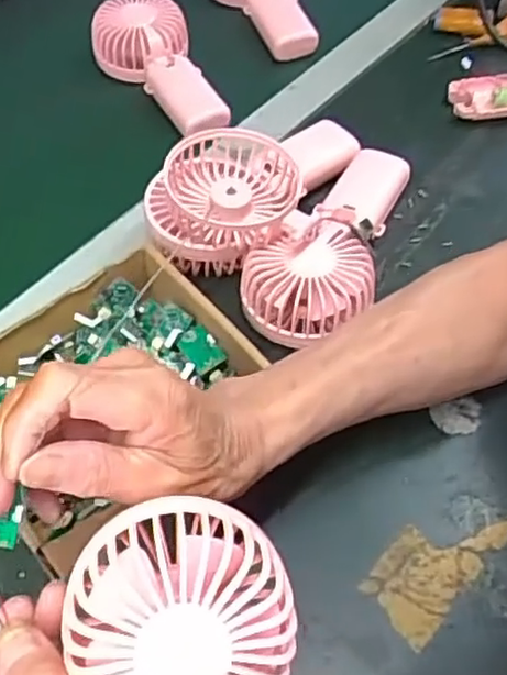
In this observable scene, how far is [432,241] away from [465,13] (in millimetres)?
270

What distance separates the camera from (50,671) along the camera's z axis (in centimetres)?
25.7

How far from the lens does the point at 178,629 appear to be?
0.260 metres

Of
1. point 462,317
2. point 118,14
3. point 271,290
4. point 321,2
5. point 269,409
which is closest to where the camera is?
point 269,409

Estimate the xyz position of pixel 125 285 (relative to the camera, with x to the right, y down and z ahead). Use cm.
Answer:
(-8.2, -3.3, 46.1)

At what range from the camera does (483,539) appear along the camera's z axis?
410 millimetres

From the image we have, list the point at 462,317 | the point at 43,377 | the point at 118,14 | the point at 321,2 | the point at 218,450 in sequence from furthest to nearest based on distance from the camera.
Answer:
1. the point at 321,2
2. the point at 118,14
3. the point at 462,317
4. the point at 218,450
5. the point at 43,377

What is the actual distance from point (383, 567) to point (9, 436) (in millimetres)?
228

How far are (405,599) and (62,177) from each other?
456 millimetres

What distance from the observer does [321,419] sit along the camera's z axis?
368 mm

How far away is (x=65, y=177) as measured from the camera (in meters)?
0.645

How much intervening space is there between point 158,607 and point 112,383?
84mm

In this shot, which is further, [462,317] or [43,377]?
[462,317]

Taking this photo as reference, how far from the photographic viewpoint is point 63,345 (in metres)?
0.451

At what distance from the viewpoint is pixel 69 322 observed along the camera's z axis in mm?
456

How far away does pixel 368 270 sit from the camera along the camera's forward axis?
47.2 cm

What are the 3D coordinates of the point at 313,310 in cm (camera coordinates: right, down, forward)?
(3.8, -1.7, 46.1)

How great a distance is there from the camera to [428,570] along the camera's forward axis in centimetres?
40.2

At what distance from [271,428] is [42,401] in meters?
0.120

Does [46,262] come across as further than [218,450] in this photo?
Yes

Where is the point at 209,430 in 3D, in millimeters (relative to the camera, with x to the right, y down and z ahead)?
(-19, 40, 313)

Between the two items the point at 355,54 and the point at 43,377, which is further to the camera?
the point at 355,54

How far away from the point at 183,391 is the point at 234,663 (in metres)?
0.105
